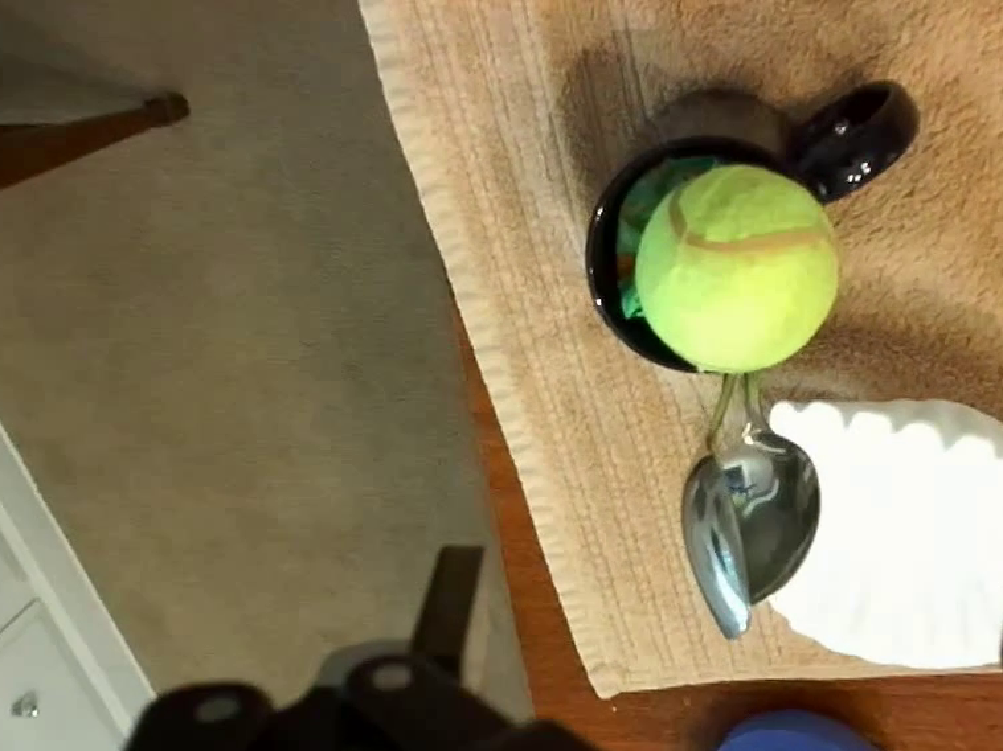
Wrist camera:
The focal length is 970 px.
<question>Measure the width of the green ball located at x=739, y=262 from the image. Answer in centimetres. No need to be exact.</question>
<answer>Looks like 6cm.</answer>
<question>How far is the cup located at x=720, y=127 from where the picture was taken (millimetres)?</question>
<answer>Around 321mm.</answer>
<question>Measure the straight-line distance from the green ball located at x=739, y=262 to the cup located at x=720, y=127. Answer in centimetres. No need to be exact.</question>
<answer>Somewhere around 7cm.</answer>
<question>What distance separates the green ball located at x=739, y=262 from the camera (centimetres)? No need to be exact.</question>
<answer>28cm from the camera.</answer>
